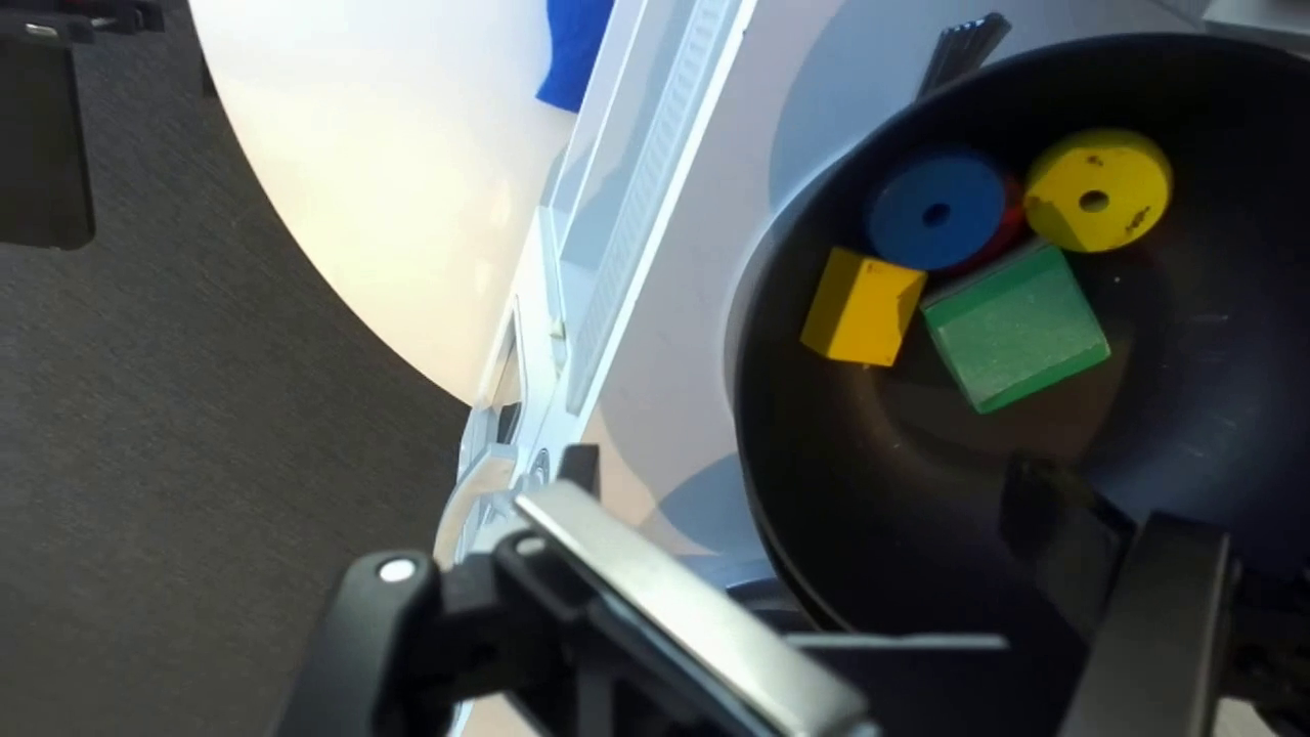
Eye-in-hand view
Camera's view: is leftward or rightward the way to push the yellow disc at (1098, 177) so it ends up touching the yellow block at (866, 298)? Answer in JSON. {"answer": "leftward"}
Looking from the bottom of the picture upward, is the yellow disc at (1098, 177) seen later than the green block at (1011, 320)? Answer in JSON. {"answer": "yes"}
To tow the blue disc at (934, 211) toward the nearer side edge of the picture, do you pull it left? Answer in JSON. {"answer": "no"}
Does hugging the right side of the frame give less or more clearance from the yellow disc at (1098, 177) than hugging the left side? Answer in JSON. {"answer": "less"}
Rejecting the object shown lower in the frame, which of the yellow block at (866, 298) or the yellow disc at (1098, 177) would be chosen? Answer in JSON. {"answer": "the yellow disc"}
